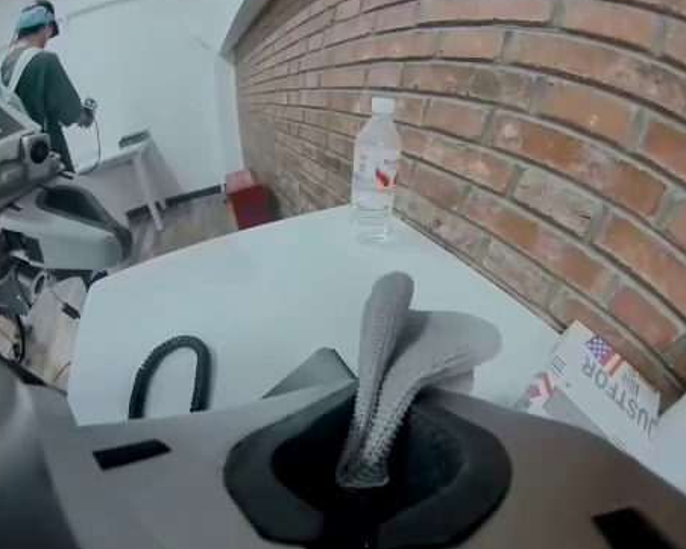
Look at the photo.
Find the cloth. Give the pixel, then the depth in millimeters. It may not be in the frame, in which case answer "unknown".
(395, 357), 98 mm
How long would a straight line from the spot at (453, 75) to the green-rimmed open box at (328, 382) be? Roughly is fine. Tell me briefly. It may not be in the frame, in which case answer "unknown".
unknown
